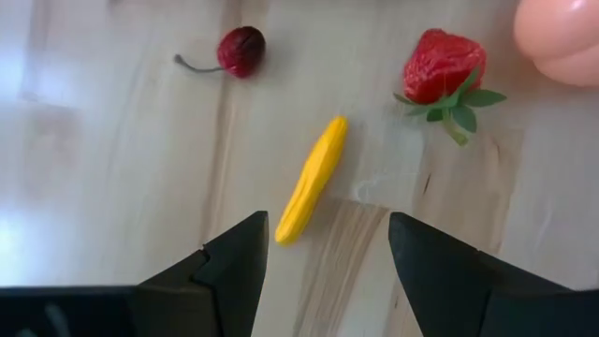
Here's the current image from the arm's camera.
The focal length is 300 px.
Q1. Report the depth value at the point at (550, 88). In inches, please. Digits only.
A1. 5.4

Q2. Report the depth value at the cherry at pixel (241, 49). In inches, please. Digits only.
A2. 5.4

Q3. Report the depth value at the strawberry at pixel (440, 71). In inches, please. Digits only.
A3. 4.7

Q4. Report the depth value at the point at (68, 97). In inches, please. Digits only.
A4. 6.5

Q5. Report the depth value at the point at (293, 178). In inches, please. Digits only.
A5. 6.0

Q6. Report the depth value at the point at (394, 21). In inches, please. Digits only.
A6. 5.7

